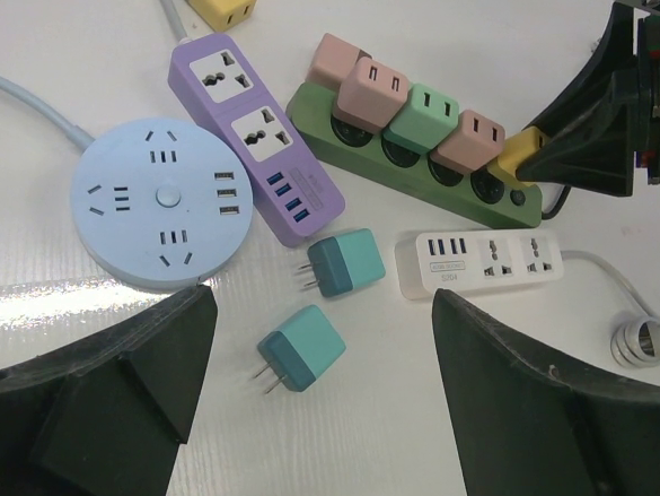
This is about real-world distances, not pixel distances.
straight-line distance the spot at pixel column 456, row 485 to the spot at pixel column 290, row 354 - 178 millimeters.
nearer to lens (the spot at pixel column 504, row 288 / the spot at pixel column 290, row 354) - The spot at pixel column 290, row 354.
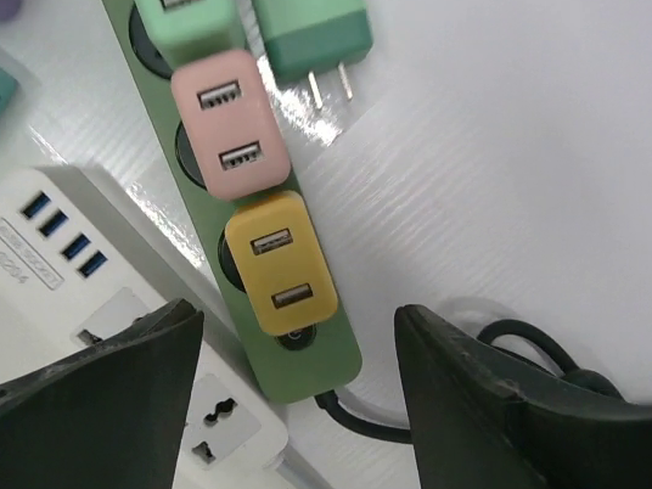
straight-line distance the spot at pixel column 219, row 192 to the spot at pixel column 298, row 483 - 171 millimeters.
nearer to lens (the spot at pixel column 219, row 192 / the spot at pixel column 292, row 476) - The spot at pixel column 219, row 192.
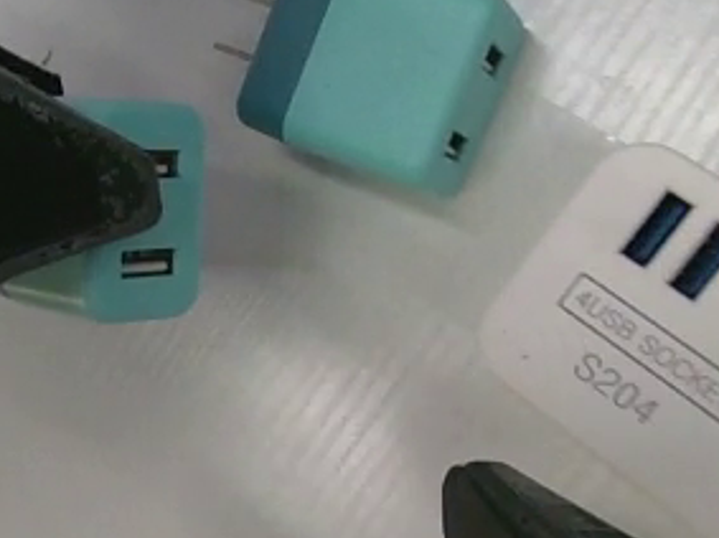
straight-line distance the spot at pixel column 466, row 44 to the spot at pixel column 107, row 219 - 76 millimeters.
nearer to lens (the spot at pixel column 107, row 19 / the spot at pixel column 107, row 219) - The spot at pixel column 107, row 219.
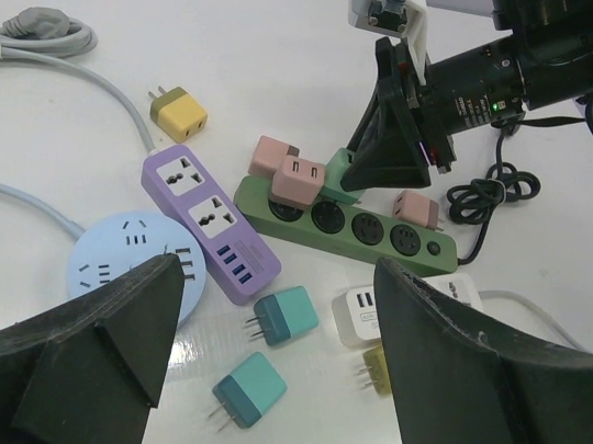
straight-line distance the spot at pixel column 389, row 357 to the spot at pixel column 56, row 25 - 452 millimeters.
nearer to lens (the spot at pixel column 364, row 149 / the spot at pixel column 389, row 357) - The spot at pixel column 389, row 357.
